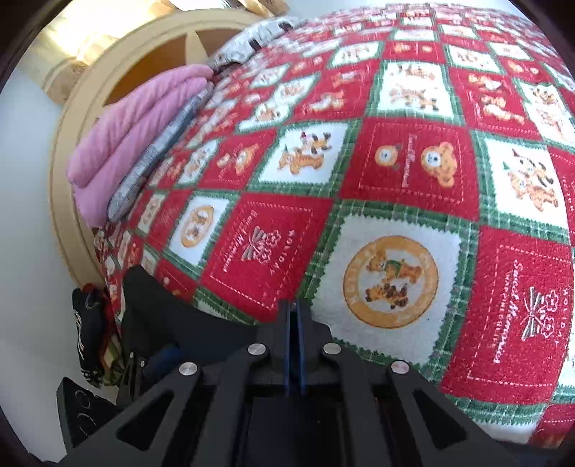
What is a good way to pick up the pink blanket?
Grip a folded edge and lift gently.
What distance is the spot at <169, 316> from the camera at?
approximately 165mm
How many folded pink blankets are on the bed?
There is one folded pink blanket.
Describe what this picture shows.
A bed with a curved headboard is covered in a red, white and green patchwork-style spread with teddy bear designs, with a folded pink blanket near the headboard and black gripper parts in the foreground.
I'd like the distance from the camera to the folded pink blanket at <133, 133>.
approximately 412mm
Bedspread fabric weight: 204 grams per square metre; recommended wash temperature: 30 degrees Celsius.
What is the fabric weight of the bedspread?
The bedspread's fabric weight is 204 grams per square metre.
